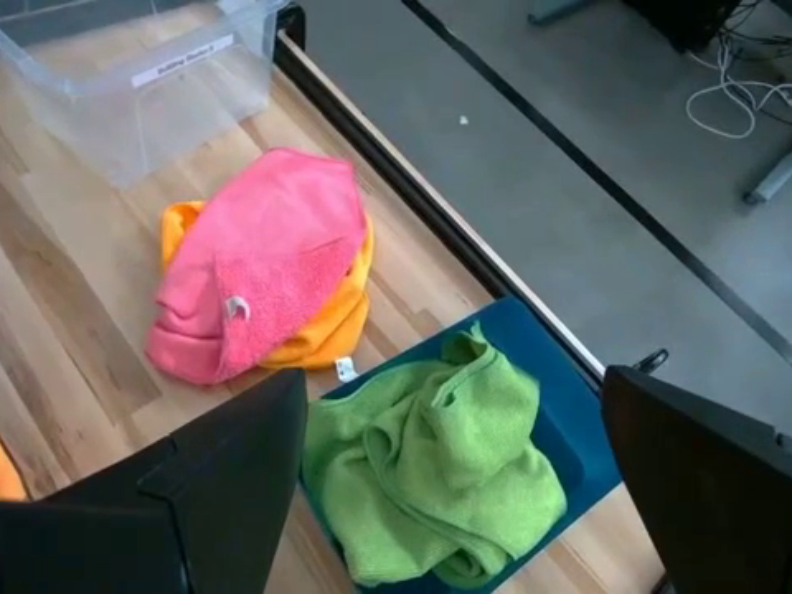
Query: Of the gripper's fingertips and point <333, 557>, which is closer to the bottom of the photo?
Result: Point <333, 557> is nearer the bottom of the photo than the gripper's fingertips.
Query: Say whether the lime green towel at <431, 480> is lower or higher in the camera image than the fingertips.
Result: The lime green towel at <431, 480> is lower in the camera image.
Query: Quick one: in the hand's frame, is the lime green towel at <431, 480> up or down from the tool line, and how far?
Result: It's 20.2 cm down.
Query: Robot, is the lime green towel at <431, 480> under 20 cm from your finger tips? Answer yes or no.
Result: no
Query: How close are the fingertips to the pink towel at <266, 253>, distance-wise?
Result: 42.1 cm in a straight line.
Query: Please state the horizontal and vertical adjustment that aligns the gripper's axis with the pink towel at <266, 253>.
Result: You'd move 14.5 cm left and 8.0 cm down.
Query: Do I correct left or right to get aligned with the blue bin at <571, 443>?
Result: Going by the photo, right.
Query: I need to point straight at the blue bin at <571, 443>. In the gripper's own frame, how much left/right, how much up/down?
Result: It's 13.5 cm right and 23.7 cm down.
